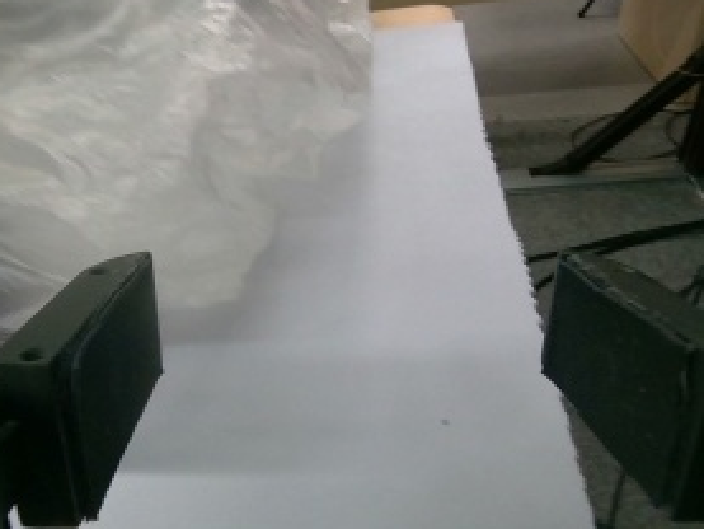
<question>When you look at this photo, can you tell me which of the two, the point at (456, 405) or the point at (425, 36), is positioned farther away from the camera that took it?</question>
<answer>the point at (425, 36)</answer>
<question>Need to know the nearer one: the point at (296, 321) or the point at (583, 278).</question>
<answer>the point at (583, 278)</answer>
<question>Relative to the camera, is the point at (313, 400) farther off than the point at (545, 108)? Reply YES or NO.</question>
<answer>NO</answer>
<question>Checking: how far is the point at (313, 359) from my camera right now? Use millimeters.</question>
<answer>182 millimeters</answer>
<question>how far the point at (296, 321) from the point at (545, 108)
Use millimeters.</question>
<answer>1624 millimeters</answer>
